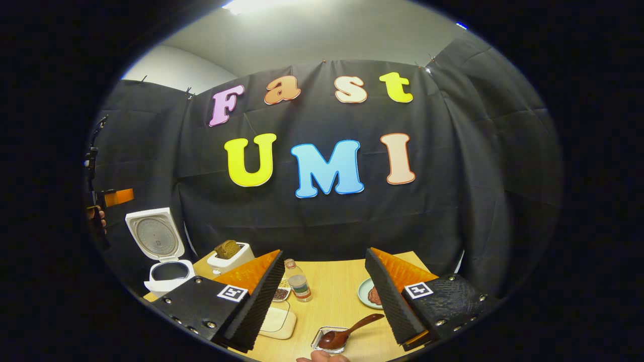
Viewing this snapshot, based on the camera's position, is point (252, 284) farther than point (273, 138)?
No

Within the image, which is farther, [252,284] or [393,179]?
[393,179]

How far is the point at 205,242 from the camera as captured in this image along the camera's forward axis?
0.819 meters

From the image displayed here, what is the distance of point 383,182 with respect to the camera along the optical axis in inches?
31.59

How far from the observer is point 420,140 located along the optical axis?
776 mm

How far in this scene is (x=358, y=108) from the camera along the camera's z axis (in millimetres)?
826

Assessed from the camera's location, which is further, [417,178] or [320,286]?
[417,178]

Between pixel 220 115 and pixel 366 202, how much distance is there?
113.3 centimetres

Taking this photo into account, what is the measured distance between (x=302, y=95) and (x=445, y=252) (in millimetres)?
1437

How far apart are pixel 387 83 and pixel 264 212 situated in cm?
120.1

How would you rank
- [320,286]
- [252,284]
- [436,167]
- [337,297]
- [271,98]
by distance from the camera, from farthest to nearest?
[271,98]
[436,167]
[320,286]
[337,297]
[252,284]

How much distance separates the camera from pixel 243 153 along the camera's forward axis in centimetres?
88.7

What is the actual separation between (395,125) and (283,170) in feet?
2.284

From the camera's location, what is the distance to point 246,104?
880 millimetres

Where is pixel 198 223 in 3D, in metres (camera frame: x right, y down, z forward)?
(-0.828, 0.301, 0.821)

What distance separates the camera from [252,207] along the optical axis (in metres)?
0.876

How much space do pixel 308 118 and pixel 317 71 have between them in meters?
0.461

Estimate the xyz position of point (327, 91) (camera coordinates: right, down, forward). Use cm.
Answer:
(3.1, -64.5, 84.5)

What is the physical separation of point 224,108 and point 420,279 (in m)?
1.269

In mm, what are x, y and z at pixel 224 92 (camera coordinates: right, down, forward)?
(-731, -780, 850)

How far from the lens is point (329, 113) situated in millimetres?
844

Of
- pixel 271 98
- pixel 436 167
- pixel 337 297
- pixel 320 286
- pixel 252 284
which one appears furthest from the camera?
pixel 271 98

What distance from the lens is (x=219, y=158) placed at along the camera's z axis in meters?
0.853
